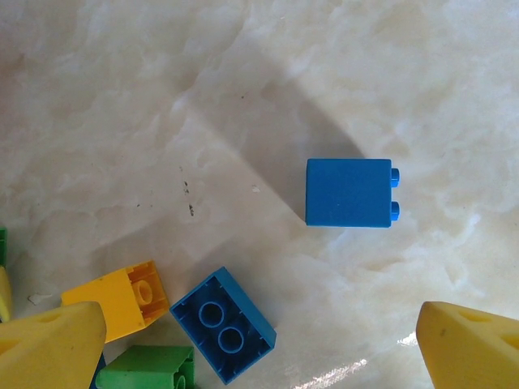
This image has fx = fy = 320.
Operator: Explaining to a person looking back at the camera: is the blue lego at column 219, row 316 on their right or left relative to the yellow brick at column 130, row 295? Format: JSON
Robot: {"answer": "left"}
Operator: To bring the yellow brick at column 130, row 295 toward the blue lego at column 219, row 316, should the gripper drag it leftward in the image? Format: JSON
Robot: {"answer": "no"}
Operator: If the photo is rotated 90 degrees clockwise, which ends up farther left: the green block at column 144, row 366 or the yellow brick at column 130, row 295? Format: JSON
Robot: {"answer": "the green block"}
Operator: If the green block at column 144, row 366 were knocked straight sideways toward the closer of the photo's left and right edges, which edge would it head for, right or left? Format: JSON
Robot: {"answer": "left"}
